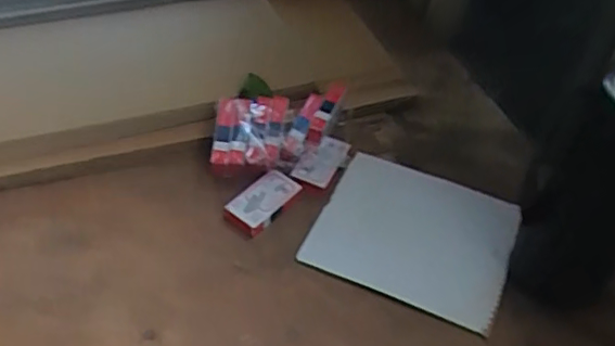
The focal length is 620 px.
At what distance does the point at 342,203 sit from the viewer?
0.60 metres

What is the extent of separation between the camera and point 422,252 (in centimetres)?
56.0

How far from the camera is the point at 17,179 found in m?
0.57

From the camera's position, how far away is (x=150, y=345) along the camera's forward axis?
1.574 ft

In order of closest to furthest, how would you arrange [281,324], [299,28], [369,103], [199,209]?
[281,324]
[199,209]
[369,103]
[299,28]

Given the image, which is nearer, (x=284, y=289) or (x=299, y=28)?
(x=284, y=289)

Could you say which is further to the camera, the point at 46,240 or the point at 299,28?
the point at 299,28

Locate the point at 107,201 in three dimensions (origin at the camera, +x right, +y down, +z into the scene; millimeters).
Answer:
(-184, 26, 568)

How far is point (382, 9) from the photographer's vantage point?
94.1cm

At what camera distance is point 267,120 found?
1.955 feet

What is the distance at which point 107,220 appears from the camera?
55.3cm

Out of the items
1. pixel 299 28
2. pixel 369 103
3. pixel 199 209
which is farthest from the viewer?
pixel 299 28

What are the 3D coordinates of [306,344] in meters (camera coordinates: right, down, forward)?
(-0.001, 0.135, 0.487)

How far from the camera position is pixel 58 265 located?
0.52m

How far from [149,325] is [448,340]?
24.2 centimetres

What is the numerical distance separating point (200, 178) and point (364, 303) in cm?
20.1

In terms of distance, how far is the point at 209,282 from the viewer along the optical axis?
52.1cm

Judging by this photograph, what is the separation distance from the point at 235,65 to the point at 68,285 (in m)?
0.47

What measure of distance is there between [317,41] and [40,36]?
384 mm

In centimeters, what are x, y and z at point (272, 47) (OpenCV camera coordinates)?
(-5.2, -18.7, 91.8)

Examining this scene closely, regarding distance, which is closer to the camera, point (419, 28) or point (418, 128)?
point (418, 128)

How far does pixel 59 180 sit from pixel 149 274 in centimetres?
14.3

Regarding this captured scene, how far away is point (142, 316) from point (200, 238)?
88 mm
